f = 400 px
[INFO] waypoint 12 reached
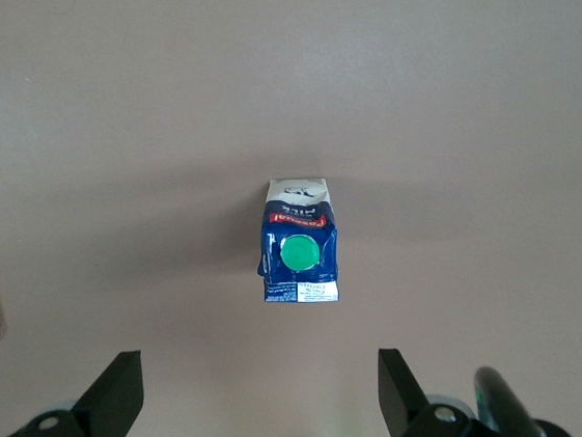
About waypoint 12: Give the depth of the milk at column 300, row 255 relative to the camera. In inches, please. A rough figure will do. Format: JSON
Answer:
{"estimate_in": 14}
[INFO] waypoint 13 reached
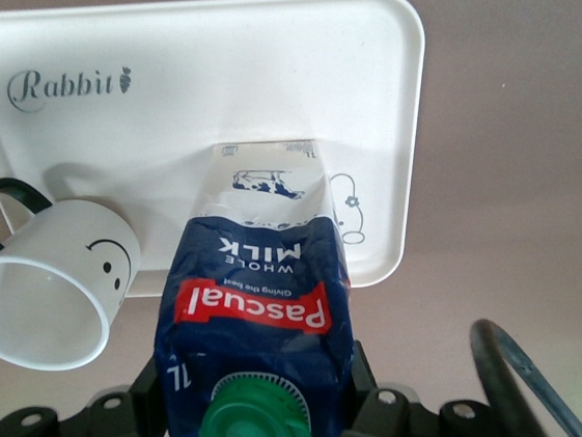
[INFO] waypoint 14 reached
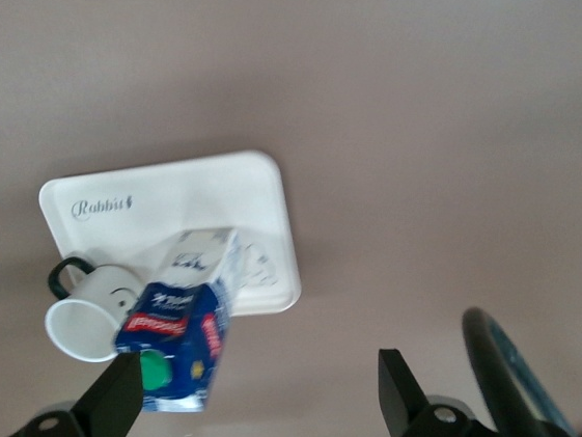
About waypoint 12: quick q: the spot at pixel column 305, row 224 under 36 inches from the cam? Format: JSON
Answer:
{"estimate": true}
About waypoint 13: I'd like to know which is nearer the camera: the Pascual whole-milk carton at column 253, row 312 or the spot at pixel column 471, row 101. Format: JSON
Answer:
{"estimate": "Pascual whole-milk carton at column 253, row 312"}
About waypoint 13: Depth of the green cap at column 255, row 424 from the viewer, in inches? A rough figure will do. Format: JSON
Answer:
{"estimate_in": 4}
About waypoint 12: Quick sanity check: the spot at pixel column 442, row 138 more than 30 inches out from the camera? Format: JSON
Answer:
{"estimate": false}
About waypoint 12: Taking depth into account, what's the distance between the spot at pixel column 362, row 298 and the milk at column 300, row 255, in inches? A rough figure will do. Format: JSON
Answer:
{"estimate_in": 11}
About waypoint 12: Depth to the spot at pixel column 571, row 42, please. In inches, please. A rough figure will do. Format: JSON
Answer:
{"estimate_in": 20}
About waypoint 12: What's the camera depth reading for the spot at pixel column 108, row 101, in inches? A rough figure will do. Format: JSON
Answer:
{"estimate_in": 20}
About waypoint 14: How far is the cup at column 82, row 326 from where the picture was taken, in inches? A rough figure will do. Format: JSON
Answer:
{"estimate_in": 20}
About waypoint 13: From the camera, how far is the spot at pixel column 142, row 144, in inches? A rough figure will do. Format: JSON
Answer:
{"estimate_in": 11}
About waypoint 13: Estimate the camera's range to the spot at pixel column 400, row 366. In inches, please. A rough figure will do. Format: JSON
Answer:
{"estimate_in": 16}
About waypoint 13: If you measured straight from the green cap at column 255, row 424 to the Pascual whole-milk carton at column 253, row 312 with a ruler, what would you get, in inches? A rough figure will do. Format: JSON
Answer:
{"estimate_in": 1}
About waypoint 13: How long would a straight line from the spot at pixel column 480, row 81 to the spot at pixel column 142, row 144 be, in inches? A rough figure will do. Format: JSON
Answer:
{"estimate_in": 9}
